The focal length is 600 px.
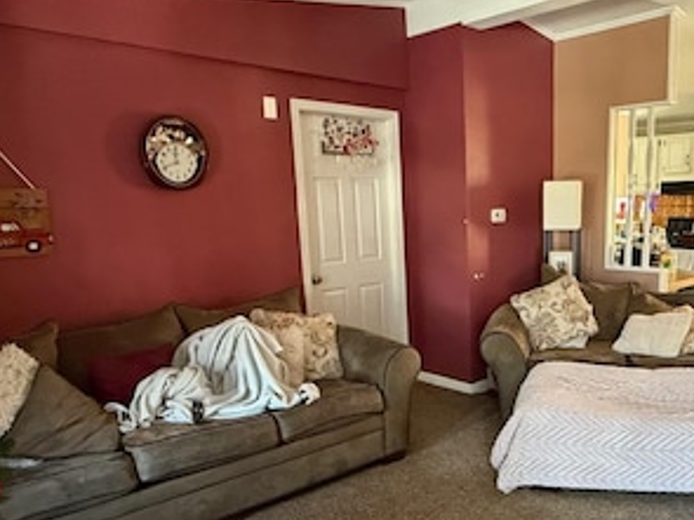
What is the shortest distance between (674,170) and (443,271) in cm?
372

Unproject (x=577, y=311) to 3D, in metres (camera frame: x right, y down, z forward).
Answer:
(1.54, 0.35, 3.72)

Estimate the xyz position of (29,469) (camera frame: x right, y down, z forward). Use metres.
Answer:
(-1.12, 0.79, 2.46)

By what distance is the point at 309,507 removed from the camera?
280 centimetres

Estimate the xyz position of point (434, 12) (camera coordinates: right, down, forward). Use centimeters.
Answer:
(63, -159, 410)

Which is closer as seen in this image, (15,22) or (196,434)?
(196,434)

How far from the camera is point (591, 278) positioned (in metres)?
4.48

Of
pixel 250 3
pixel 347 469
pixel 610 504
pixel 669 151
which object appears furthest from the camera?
pixel 669 151

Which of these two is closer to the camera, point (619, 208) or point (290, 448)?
point (290, 448)

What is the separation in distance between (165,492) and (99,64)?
2.18 meters

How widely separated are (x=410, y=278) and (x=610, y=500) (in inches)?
95.8

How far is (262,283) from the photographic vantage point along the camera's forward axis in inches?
158

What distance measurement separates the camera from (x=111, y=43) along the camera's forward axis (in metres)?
3.54

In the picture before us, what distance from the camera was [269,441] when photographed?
280cm

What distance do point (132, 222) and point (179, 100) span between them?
0.73 metres

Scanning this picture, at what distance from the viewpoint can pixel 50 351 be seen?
298cm

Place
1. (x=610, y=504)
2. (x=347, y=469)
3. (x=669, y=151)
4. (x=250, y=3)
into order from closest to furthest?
(x=610, y=504), (x=347, y=469), (x=250, y=3), (x=669, y=151)

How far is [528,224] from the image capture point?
14.9ft

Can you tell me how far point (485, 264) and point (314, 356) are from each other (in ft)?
5.25

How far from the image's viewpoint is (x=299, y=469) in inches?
113

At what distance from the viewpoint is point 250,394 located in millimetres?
2913

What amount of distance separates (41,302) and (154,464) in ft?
4.02

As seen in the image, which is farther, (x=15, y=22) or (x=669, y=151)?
(x=669, y=151)
